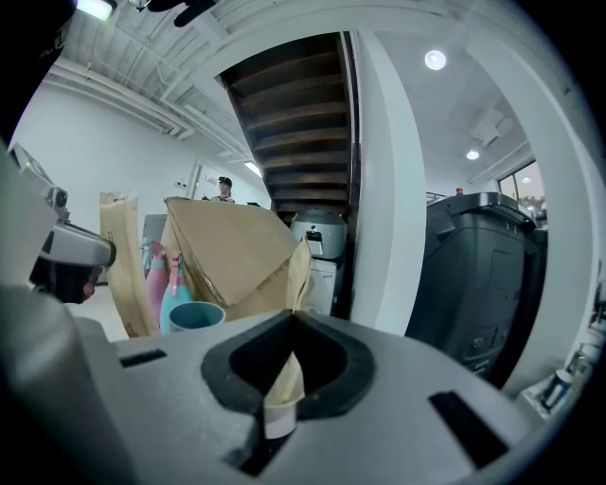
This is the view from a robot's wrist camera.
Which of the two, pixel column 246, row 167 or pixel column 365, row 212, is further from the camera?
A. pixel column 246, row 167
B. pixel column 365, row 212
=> A.
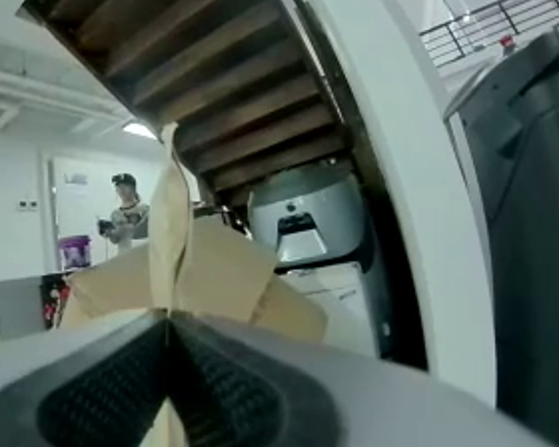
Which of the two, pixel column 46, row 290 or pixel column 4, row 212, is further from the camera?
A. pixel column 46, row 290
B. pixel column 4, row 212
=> B.
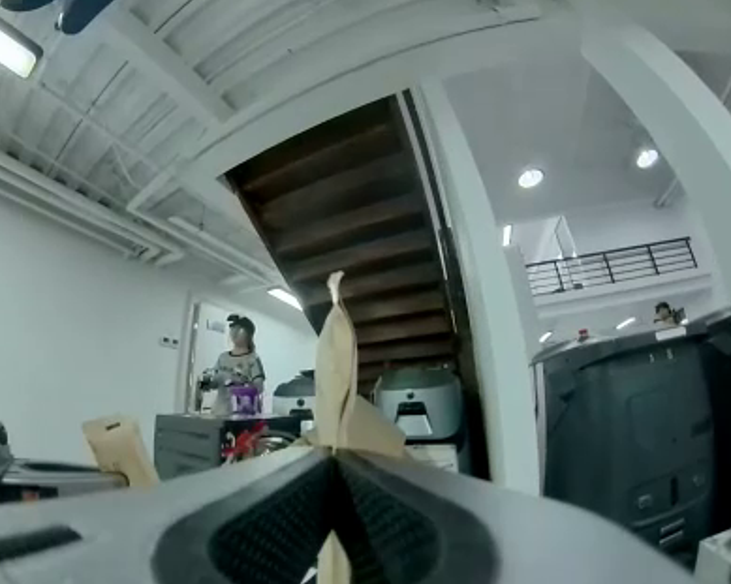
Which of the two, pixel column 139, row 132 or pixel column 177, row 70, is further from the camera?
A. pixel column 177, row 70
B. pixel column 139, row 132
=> B.
